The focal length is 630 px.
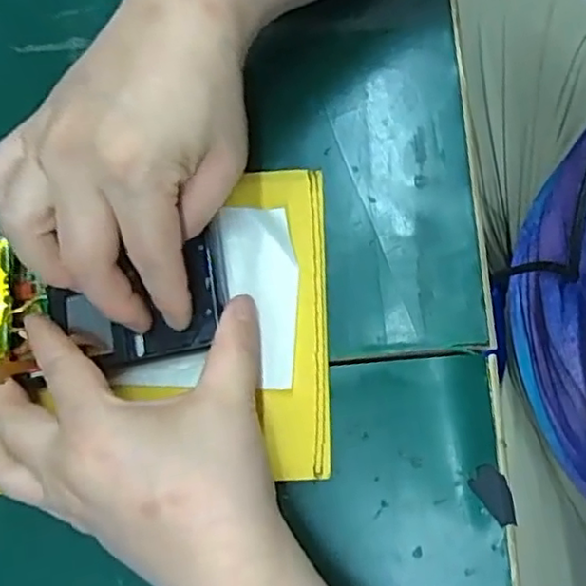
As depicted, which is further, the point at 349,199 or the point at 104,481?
the point at 349,199

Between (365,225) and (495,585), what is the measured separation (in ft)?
0.600

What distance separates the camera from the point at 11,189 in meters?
0.275

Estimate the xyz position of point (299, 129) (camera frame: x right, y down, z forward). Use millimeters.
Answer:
(6, -84, 339)

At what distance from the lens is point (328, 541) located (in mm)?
287

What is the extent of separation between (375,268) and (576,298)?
0.376ft

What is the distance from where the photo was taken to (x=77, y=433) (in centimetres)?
25.4

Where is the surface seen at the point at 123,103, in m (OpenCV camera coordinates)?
(-0.061, -0.070, 0.255)

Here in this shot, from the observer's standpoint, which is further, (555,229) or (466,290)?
(555,229)

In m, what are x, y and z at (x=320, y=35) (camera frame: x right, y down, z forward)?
(0.018, -0.137, 0.352)

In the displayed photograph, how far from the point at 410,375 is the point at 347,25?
0.193 meters

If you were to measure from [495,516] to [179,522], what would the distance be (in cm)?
14.2

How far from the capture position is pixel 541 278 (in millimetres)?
362

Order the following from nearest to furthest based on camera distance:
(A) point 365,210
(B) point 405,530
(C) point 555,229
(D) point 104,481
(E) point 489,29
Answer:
(D) point 104,481 < (B) point 405,530 < (A) point 365,210 < (C) point 555,229 < (E) point 489,29

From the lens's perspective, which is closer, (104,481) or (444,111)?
(104,481)

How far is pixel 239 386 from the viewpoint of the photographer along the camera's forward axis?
0.900 ft

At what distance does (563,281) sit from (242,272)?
17.6 cm

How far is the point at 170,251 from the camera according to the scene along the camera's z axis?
0.275 m

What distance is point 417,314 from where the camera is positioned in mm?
308

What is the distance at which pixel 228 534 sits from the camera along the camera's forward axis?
236 millimetres

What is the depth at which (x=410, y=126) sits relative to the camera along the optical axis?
1.079 ft

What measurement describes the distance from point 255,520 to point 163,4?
20.6 centimetres

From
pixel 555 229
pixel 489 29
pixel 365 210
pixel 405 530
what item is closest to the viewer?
pixel 405 530
